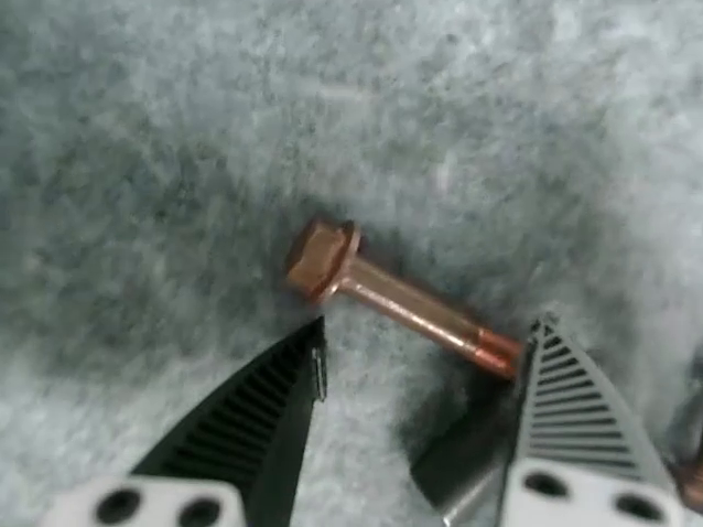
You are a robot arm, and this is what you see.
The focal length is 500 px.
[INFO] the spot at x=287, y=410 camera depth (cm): 9.7
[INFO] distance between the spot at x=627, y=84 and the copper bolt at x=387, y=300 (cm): 8.1
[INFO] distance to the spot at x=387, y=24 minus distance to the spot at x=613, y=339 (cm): -2.0
